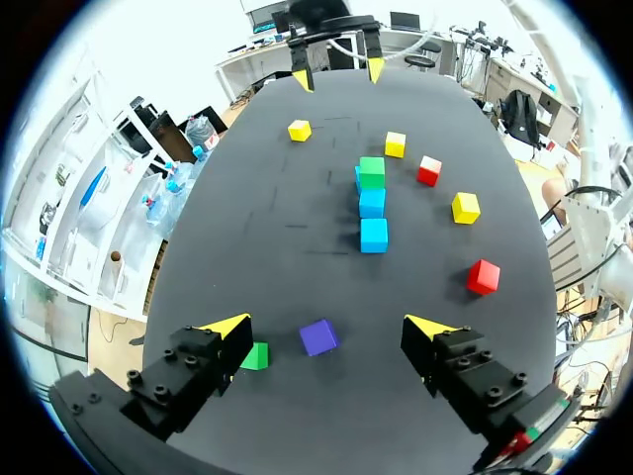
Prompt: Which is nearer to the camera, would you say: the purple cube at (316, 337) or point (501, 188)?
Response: purple cube at (316, 337)

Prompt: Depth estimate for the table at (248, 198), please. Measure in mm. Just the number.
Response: 324

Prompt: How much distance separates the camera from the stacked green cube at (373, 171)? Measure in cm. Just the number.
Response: 22.8

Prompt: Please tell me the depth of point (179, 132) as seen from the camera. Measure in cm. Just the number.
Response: 131.4

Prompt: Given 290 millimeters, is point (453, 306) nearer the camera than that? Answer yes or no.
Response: yes

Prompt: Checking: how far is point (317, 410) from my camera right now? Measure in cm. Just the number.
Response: 17.7

